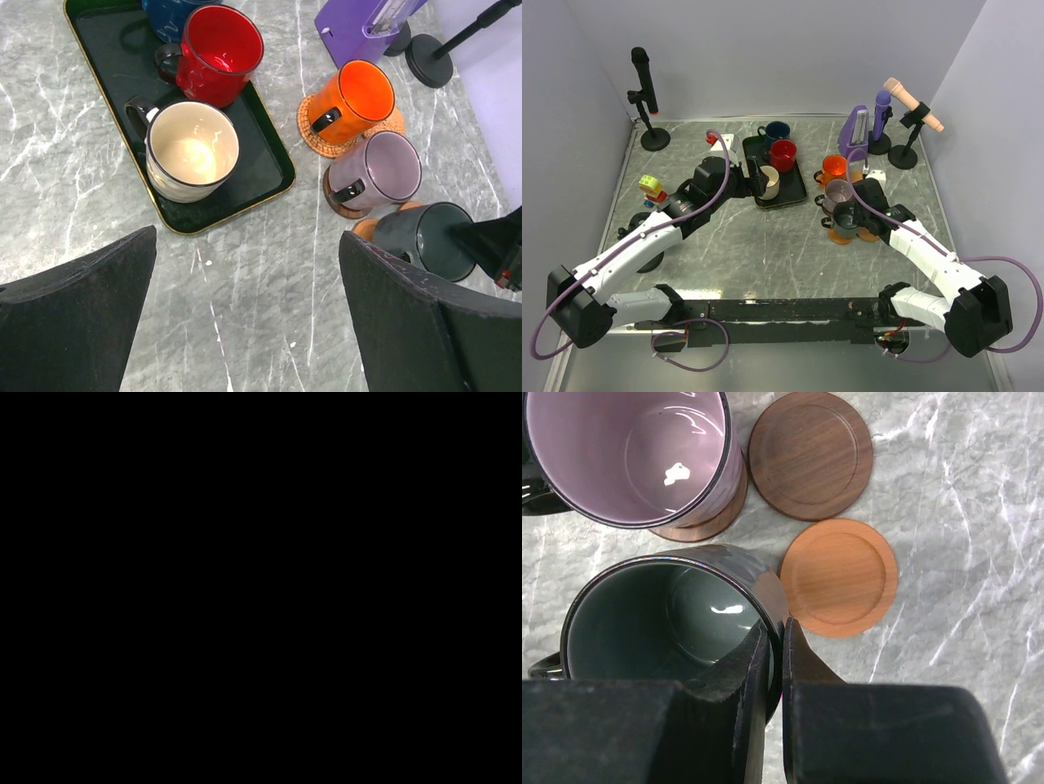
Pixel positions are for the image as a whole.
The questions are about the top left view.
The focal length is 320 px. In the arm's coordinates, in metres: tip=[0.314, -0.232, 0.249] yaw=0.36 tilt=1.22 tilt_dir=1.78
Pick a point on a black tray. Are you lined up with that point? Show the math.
Black tray: at (261, 155)
Where the gripper would land, going straight down: (172, 272)
Gap right in the picture ≈ 0.099 m
Gap up in the picture ≈ 0.155 m
Picture right, in the arm's axes = (cos(yaw), sin(yaw)) = (cos(0.36), sin(0.36)) = (0.936, 0.352)
Picture up, in the arm's axes = (-sin(yaw), cos(yaw)) = (-0.352, 0.936)
Move = gap right × picture right + gap up × picture up = 0.099 × (0.936, 0.352) + 0.155 × (-0.352, 0.936) = (0.038, 0.180) m
Goal = tip + move = (0.314, -0.232) + (0.038, 0.180) = (0.352, -0.052) m
Length of the move = √(0.038² + 0.180²) = 0.184 m
Lined up (within 0.02 m)? 0.184 ≥ 0.02, so no
